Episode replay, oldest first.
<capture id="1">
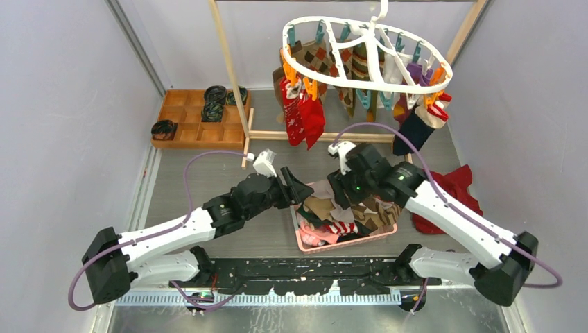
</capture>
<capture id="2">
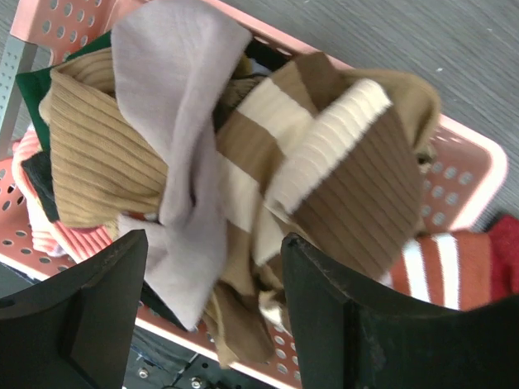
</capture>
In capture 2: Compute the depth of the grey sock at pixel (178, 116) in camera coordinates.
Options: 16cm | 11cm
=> 16cm
